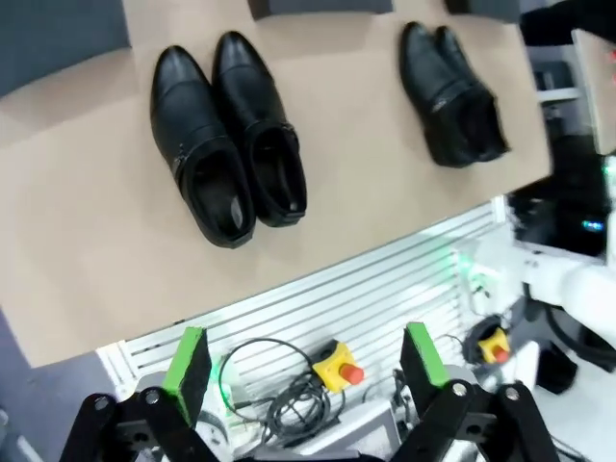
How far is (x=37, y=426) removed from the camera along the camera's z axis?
1.103 m

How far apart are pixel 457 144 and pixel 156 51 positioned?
1.584 ft

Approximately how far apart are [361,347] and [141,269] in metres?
0.516

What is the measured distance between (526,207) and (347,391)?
6.515ft

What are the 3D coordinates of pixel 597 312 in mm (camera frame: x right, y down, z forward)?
(542, 142, 480)

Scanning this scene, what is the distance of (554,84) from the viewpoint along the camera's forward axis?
1.642m

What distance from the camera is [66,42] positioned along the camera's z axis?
0.295 metres

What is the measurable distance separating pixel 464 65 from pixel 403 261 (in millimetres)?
440

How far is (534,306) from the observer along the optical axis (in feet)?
7.446

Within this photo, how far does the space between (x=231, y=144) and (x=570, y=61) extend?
2604mm

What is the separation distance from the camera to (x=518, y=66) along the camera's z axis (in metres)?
0.685

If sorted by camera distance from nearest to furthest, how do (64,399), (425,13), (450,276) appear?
(425,13) → (450,276) → (64,399)

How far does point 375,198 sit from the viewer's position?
55.8cm

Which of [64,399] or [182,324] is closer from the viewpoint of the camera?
[182,324]

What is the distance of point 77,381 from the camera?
1.183 meters

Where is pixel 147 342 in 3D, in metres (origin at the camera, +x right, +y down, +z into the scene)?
(-0.293, 0.194, 0.576)

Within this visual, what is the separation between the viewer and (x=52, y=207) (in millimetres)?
374

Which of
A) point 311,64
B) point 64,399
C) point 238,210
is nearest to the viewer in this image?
point 238,210

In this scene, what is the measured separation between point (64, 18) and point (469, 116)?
23.88 inches

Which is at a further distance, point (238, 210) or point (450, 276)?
point (450, 276)

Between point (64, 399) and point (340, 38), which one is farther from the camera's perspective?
point (64, 399)

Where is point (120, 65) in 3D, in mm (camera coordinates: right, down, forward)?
(-251, -229, 384)

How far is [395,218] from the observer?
577 mm
